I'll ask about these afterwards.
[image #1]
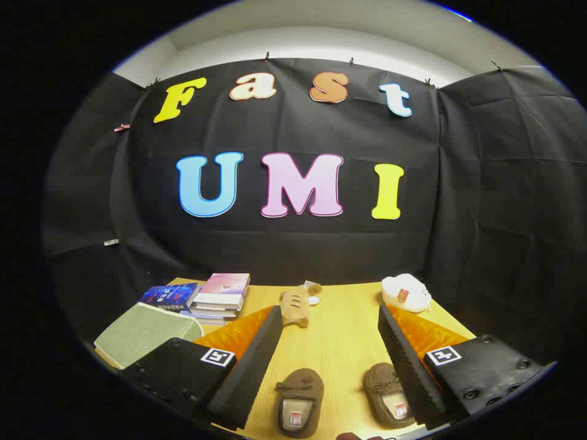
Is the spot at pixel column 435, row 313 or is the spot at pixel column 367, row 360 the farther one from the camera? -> the spot at pixel column 435, row 313
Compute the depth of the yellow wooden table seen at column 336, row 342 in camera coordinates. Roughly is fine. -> around 44 cm
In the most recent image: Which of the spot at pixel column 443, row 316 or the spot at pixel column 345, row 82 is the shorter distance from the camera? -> the spot at pixel column 443, row 316
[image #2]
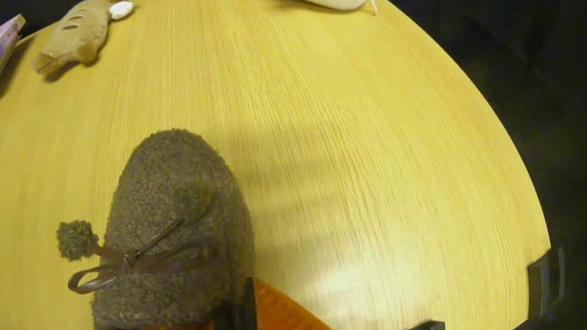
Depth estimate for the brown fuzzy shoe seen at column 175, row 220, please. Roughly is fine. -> around 12 cm
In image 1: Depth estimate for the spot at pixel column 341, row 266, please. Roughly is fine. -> around 90 cm
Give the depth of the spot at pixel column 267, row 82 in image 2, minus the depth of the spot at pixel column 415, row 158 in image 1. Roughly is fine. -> -54 cm
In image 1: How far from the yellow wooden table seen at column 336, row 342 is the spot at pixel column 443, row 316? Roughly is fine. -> around 36 cm
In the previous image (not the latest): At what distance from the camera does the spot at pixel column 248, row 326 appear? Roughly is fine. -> around 11 cm
